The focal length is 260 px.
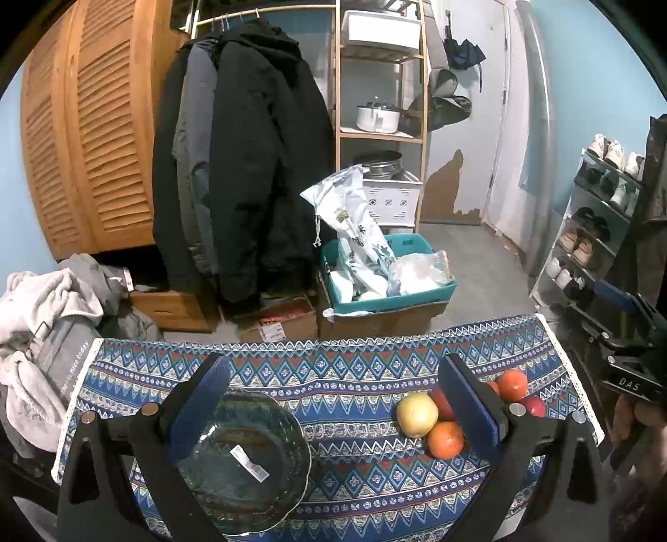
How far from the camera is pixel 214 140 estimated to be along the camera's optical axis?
45.5 centimetres

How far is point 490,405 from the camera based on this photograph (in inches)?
2.58

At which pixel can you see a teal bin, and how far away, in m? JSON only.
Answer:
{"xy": [387, 288], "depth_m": 0.684}

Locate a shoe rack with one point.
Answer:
[592,234]

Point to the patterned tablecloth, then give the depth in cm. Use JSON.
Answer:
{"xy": [354, 371], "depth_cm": 43.3}

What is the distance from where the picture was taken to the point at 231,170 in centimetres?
48.7

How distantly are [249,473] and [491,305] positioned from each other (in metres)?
1.227

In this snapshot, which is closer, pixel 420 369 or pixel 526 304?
pixel 420 369

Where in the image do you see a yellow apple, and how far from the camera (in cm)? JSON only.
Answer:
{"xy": [417, 414], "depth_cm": 32.3}

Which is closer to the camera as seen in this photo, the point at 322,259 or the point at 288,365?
the point at 288,365

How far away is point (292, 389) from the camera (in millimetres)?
411

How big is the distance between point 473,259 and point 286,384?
1398mm

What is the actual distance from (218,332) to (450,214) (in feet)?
5.651

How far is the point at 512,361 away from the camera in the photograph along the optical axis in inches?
17.36

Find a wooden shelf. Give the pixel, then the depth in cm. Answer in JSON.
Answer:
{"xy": [381, 137], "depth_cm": 69.8}

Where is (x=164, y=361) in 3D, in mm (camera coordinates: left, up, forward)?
(339, -162, 418)

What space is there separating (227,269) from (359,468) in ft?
1.689

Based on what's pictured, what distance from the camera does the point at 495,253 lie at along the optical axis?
1.478 m

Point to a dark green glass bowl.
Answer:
(244, 457)

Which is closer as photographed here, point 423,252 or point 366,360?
point 366,360

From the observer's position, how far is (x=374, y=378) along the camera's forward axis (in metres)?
0.429

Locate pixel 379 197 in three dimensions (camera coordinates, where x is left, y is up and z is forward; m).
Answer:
(-0.152, 0.267, 0.783)

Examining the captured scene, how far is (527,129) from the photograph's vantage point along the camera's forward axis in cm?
110.3
